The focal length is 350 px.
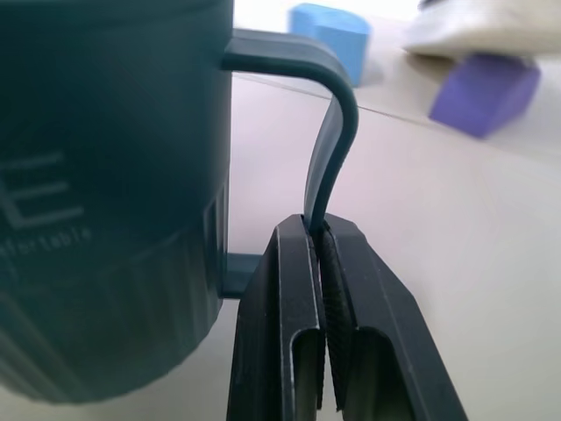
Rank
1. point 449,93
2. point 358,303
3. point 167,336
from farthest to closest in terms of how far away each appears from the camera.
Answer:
point 449,93, point 167,336, point 358,303

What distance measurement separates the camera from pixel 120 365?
3.33 inches

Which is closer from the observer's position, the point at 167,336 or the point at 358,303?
the point at 358,303

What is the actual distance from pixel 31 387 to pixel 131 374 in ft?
0.074

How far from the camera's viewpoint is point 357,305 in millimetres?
60

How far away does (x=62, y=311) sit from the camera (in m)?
0.067

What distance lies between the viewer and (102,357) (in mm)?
80

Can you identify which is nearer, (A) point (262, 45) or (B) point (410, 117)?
(A) point (262, 45)

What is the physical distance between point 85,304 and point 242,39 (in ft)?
0.196

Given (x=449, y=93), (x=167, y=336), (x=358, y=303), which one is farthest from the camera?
(x=449, y=93)

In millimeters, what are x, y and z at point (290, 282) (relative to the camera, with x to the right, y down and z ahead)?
(3, 14, 65)

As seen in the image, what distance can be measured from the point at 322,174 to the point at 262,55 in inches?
1.11

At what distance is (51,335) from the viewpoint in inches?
2.79

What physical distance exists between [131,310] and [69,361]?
0.021 m

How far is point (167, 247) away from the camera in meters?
0.071

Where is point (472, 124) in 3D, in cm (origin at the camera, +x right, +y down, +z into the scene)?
(14.5, -6.4, 25.3)

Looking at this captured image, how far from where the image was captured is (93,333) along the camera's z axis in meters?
0.074

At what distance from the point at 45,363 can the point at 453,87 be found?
28.2 cm

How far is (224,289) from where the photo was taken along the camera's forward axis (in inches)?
3.94

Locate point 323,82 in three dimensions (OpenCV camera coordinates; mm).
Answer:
(9, -24, 66)

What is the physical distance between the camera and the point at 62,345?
0.073 meters

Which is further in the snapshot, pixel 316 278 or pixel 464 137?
pixel 464 137

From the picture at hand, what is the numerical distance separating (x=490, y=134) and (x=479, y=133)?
23 mm
